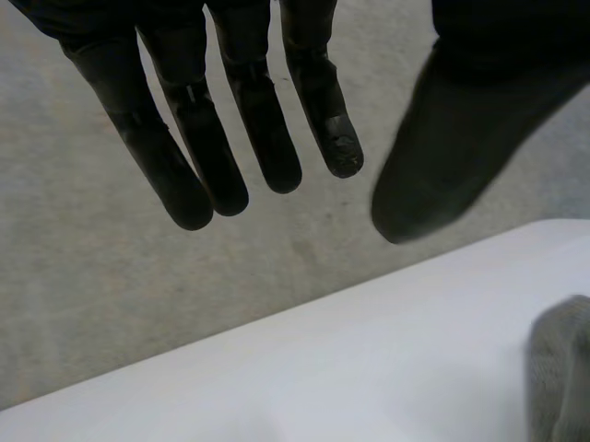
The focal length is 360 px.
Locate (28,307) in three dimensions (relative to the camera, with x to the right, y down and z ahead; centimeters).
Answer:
(-42.2, 13.1, 56.5)

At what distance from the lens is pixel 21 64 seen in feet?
1.795

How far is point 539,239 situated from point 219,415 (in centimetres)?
68.8

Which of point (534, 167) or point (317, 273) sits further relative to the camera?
point (534, 167)

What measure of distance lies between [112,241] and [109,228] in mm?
22

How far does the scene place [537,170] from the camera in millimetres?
874

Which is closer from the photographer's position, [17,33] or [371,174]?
[17,33]

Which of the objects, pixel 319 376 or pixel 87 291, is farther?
pixel 87 291

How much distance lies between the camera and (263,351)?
0.544 metres

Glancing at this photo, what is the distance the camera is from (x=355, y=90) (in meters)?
0.717

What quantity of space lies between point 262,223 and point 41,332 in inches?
15.73

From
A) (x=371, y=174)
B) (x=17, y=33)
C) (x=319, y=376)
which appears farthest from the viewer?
(x=371, y=174)

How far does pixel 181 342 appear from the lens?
637 millimetres

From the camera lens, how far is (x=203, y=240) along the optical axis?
64.2 centimetres

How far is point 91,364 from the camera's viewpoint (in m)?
0.596

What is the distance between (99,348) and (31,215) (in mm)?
241

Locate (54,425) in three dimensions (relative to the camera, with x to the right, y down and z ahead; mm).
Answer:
(-317, 266, 472)

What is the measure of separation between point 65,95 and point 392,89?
59.2 centimetres

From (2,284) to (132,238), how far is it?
0.199 m

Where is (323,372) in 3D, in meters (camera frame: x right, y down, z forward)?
(0.034, 0.184, 0.446)

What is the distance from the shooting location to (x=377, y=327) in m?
0.529

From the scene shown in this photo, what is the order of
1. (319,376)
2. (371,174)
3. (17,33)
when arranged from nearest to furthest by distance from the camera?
(319,376) → (17,33) → (371,174)

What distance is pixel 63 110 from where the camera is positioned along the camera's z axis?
56.6 centimetres
